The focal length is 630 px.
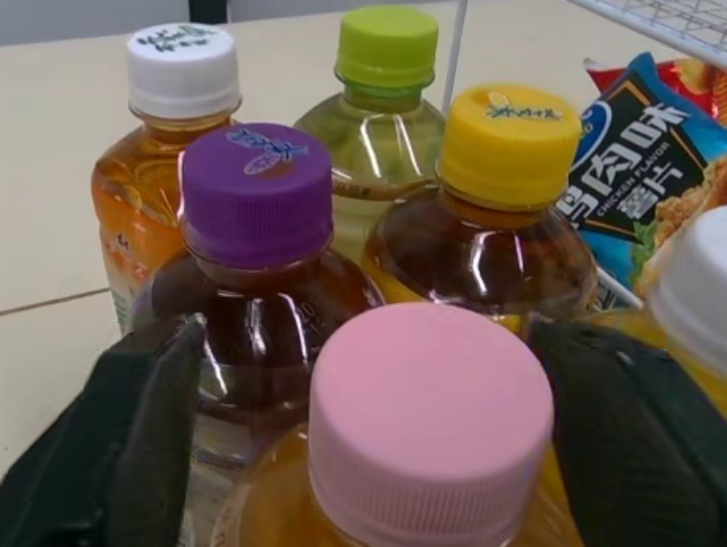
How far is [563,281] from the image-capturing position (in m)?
0.151

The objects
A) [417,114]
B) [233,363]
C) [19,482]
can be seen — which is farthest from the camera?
[417,114]

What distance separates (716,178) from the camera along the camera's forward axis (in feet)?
0.793

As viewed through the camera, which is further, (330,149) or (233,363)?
(330,149)

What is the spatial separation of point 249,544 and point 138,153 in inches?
4.37

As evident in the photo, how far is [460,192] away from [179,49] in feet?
0.256

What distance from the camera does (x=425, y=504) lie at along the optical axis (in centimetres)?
6.7

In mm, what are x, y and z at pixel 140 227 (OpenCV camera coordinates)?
(-62, -13, 168)

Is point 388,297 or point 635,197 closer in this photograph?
point 388,297

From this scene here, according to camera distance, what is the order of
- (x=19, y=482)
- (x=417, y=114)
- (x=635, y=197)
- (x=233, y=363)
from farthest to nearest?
(x=635, y=197), (x=417, y=114), (x=233, y=363), (x=19, y=482)

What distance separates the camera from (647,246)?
24.9 cm

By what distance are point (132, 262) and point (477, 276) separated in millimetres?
96

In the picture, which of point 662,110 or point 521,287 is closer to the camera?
point 521,287

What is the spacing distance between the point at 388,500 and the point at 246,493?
0.049m

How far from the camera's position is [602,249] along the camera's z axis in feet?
0.855

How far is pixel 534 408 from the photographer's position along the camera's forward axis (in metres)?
0.072

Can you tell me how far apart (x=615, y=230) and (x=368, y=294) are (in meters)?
0.158

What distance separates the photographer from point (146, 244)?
0.169 m

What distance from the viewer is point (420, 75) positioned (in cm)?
17.7

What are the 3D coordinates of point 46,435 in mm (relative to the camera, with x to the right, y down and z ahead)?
(-35, 18, 66)

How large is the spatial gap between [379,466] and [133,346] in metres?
0.044

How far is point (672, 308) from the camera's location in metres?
0.105

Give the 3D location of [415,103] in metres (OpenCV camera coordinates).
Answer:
(0.016, -0.050, 0.186)
